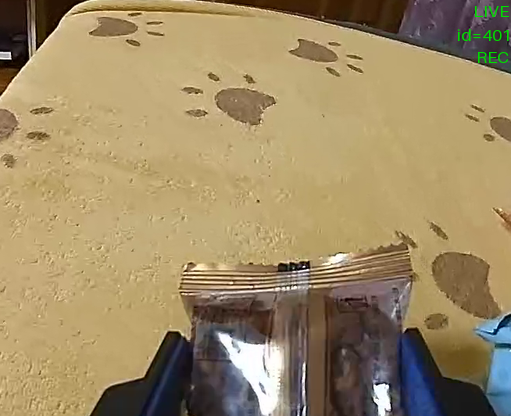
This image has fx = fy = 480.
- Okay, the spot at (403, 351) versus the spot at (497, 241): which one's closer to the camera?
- The spot at (403, 351)
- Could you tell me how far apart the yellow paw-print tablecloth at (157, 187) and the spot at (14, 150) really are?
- About 3.4 inches
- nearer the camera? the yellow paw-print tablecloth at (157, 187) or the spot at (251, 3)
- The yellow paw-print tablecloth at (157, 187)
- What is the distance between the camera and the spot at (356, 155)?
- About 11.3 inches
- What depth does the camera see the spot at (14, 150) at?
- About 9.4 inches
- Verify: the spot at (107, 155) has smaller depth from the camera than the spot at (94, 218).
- No
